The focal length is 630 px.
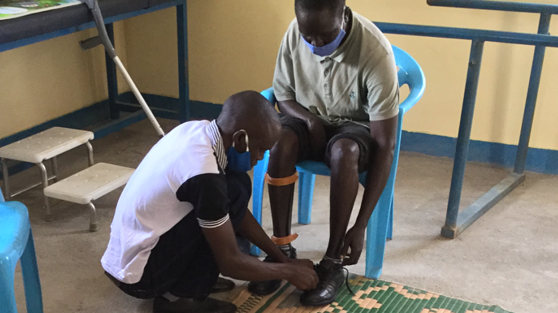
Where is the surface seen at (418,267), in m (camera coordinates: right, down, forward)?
(0.54, 0.43, 2.43)

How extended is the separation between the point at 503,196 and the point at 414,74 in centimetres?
95

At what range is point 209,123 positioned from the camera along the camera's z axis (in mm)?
1949

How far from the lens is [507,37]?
2.34 meters

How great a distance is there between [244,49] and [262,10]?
268 millimetres

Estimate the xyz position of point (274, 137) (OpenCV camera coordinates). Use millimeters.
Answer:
(-14, -56, 1847)

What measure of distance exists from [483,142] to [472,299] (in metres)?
1.44

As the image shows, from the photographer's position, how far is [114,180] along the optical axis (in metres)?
2.77

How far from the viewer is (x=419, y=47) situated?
3424 mm

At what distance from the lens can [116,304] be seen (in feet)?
7.20

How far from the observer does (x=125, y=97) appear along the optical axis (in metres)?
4.10

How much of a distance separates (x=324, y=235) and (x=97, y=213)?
104cm

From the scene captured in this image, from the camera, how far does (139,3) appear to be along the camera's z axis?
10.1 ft

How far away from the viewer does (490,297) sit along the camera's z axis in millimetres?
2238

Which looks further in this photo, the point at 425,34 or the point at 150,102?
the point at 150,102

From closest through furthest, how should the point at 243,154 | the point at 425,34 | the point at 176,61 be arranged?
the point at 243,154 < the point at 425,34 < the point at 176,61

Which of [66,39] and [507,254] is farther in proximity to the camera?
[66,39]

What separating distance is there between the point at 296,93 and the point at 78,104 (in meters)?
1.93

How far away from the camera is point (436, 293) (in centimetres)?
225

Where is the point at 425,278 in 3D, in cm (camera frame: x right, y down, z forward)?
(55, 46, 235)

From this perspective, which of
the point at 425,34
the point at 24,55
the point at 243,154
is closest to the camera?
the point at 243,154

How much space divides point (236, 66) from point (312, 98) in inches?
64.2

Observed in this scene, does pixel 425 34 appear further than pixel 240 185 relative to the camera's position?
Yes
